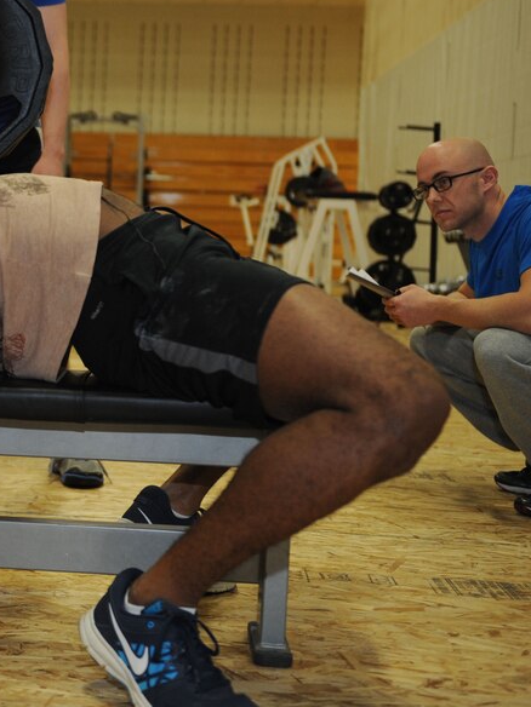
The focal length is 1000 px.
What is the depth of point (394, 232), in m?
6.55
